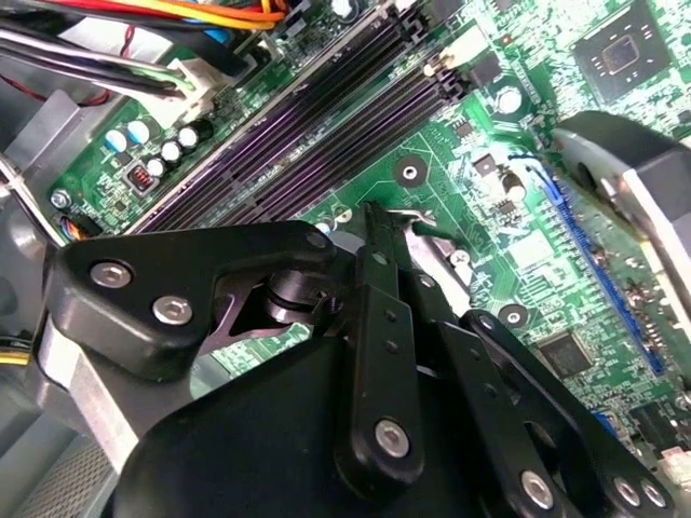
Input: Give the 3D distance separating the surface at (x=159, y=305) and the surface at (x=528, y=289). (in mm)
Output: 143 millimeters
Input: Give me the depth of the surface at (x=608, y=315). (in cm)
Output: 17.0 centimeters
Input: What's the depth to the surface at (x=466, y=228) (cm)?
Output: 16.0 centimeters
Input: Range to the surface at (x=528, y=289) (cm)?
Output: 16.9 centimeters
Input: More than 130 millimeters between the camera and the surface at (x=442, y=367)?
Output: No
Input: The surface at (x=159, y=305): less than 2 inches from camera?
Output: No
